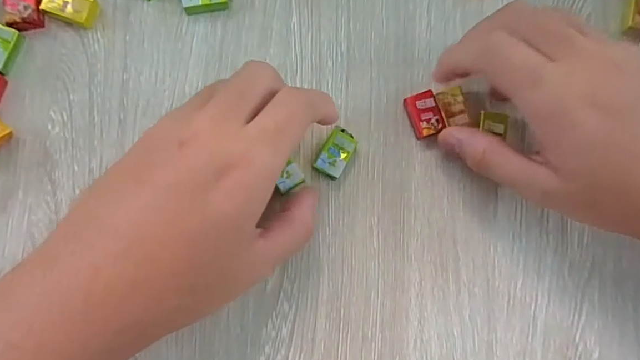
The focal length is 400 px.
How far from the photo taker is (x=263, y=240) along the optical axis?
0.186 metres

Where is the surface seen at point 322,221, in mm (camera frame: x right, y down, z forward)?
(2, 24, 230)

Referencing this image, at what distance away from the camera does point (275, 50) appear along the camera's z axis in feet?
0.806

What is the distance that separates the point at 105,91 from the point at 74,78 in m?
0.019

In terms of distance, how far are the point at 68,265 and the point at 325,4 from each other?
20.0cm

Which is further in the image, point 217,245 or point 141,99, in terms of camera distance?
point 141,99

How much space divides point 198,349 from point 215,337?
11 millimetres

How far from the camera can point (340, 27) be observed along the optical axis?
251 mm

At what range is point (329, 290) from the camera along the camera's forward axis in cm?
22.3

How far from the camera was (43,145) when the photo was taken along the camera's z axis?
22.6cm

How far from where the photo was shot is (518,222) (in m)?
0.237

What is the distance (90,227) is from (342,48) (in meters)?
0.170

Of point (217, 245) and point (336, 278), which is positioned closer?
point (217, 245)

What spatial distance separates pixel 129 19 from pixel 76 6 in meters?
0.027

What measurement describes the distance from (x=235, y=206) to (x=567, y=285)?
19.9cm

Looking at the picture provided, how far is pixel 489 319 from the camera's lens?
0.225 meters

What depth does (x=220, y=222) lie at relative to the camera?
6.41 inches

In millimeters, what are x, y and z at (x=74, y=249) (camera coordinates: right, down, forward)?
(-95, 27, 155)

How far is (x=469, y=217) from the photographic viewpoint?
0.235 meters

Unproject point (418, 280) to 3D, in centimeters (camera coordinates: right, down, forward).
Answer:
(5.7, 5.8, 22.7)
